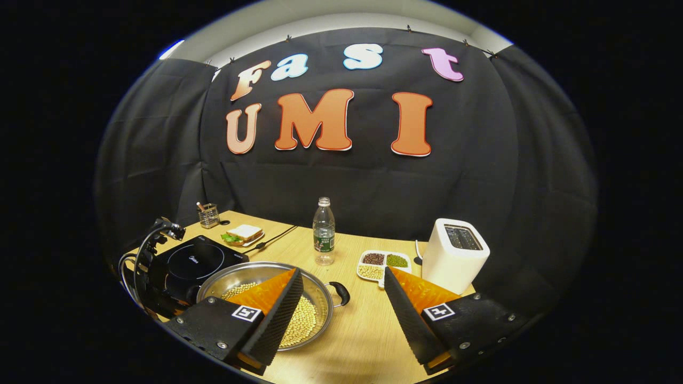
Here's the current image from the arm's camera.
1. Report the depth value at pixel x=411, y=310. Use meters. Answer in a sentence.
That's 0.071 meters.
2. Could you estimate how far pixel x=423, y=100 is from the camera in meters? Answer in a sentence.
The camera is 0.518 meters from pixel x=423, y=100.
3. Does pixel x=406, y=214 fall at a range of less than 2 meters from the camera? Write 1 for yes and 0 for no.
1
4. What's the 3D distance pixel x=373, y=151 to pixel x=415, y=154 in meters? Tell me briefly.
Somewhere around 0.164 meters.
